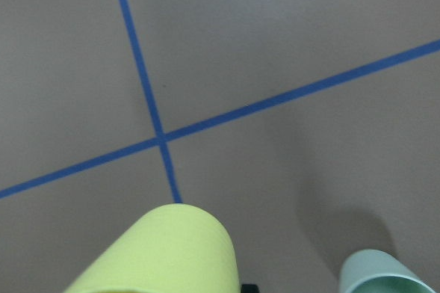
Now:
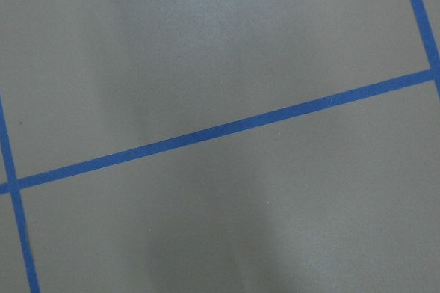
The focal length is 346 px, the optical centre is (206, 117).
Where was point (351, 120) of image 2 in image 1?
out of view
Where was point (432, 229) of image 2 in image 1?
out of view
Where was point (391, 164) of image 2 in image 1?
out of view
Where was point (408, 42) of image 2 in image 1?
out of view
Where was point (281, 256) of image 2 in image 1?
out of view
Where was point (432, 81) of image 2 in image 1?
out of view
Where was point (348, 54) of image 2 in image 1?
out of view
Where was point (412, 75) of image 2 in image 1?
out of view
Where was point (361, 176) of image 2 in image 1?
out of view
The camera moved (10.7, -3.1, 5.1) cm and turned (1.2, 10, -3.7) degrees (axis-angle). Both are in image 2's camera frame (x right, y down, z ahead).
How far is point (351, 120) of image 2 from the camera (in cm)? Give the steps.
In image 1: out of view, so can't triangulate
Depth by eye ~ 30.6 cm
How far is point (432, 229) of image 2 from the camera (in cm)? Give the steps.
In image 1: out of view, so can't triangulate
Depth by eye ~ 29.4 cm
